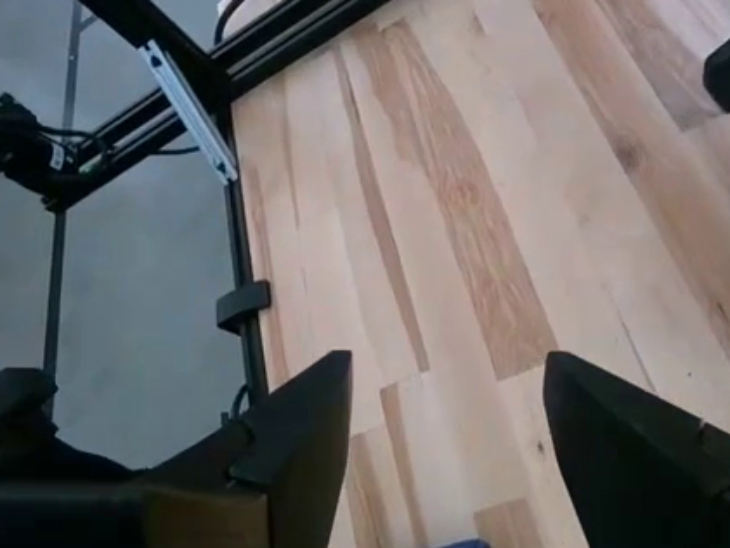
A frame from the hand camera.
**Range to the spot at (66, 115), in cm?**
About 280.5 centimetres.

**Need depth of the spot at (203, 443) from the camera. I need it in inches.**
2.7 inches, roughly.

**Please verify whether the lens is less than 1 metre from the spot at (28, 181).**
Yes.

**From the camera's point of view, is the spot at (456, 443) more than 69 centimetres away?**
No.

